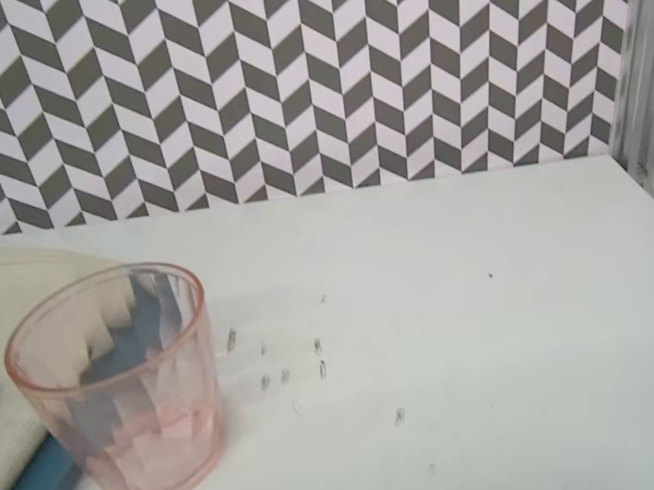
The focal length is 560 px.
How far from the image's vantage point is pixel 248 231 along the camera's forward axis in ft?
1.460

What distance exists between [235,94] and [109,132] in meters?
0.110

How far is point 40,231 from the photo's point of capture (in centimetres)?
51.3

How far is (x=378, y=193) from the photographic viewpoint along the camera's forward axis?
18.68 inches

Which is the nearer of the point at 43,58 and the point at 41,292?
the point at 41,292

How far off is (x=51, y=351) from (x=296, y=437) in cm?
11.6

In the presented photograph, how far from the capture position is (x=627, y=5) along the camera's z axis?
457 millimetres

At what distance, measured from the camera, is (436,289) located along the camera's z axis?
1.199ft

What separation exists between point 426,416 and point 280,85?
0.297 m

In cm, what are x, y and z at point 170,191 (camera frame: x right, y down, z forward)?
(-13.5, -4.5, 51.1)

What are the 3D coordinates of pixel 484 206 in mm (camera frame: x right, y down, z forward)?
(130, -29, 444)

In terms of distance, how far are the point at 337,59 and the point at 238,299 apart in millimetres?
213

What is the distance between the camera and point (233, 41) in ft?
1.502

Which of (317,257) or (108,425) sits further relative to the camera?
(317,257)

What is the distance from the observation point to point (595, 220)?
0.413 m

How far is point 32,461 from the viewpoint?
28.4 cm

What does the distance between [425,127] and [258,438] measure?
1.026 feet

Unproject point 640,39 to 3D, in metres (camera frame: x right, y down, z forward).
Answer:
(0.276, -0.169, 0.465)

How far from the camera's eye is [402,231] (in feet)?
1.392

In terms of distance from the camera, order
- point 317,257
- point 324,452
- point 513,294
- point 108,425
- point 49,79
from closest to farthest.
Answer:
1. point 108,425
2. point 324,452
3. point 513,294
4. point 317,257
5. point 49,79

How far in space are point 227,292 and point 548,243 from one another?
0.743 ft

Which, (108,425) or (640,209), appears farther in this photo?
(640,209)

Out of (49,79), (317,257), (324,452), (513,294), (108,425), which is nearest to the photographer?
(108,425)
